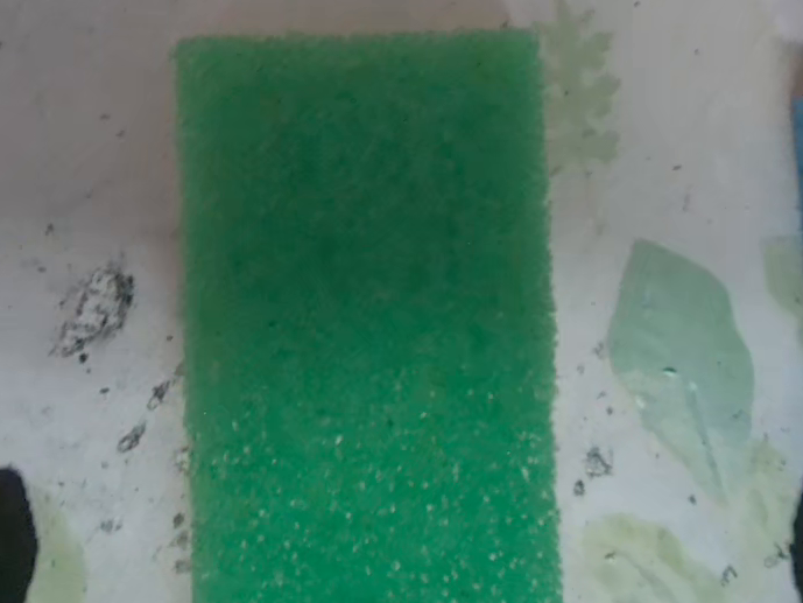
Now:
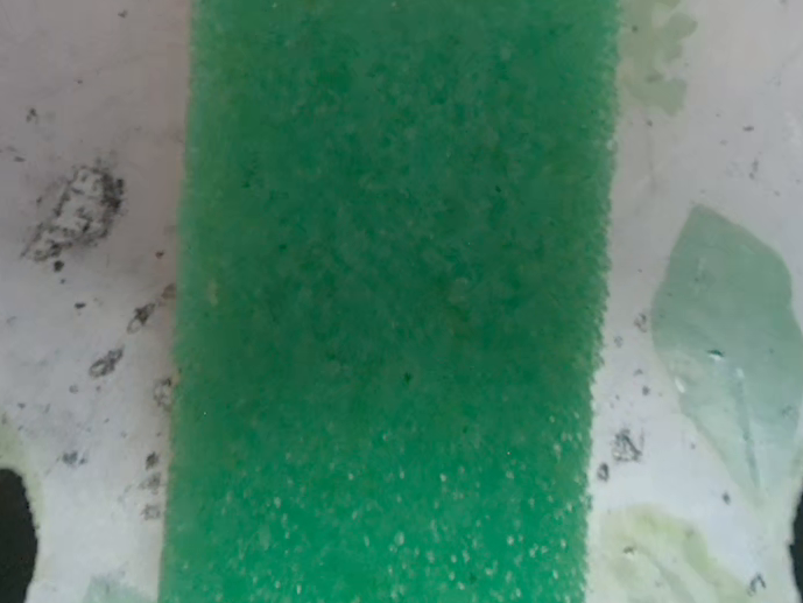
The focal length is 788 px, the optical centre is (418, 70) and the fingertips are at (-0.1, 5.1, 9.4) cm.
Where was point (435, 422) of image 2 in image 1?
[418, 459]
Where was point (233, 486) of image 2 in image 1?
[248, 534]
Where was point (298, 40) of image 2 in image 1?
[269, 145]
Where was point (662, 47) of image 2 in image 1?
[592, 105]
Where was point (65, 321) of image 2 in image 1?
[93, 406]
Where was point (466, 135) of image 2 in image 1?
[421, 209]
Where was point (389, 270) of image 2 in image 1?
[365, 331]
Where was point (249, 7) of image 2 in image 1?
[225, 122]
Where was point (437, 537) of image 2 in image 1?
[429, 560]
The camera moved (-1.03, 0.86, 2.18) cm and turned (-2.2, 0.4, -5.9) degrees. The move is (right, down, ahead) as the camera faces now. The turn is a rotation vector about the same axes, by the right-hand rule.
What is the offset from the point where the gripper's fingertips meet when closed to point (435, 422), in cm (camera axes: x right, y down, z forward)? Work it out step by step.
In image 1: (418, 459)
Lens distortion: small
With the camera's turn undone = (418, 459) rotated by (2.2, -0.4, 5.9) degrees = (375, 420)
Disparity in x = 375 - 435 = -60 px
Pixels from centre = 375 - 418 = -43 px
Depth = (focal length * move right - pixels from centre * move ahead) / disparity = (788 * (-1.03) - (-43) * 2.18) / (-60) = (-811.64 - (-93.74)) / (-60) = -717.9 / (-60) = 12.0 cm
Right of the camera: about 0.3 cm
Down from the camera: about 5.0 cm
From the fingertips = (right, down, depth) - fingertips = (0.3, 5.0, 12.0) - (-0.1, 5.1, 9.4) = (0.4, -0.1, 2.6) cm
If I closed now, would that point be between the fingertips? no
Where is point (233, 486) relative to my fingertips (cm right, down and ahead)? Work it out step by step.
In image 1: (248, 534)
Lens distortion: small
With the camera's turn undone = (248, 534) rotated by (2.2, -0.4, 5.9) degrees = (201, 475)
Disparity in x = 201 - 233 = -32 px
Pixels from centre = 201 - 418 = -217 px
Depth = (focal length * move right - pixels from centre * move ahead) / disparity = (788 * (-1.03) - (-217) * 2.18) / (-32) = (-811.64 - (-473.06)) / (-32) = -338.58 / (-32) = 10.6 cm
Right of the camera: about -2.5 cm
Down from the camera: about 5.2 cm
From the fingertips = (right, down, depth) - fingertips = (-2.5, 5.2, 10.6) - (-0.1, 5.1, 9.4) = (-2.4, 0.1, 1.2) cm
If I closed now, would that point be between the fingertips? maybe
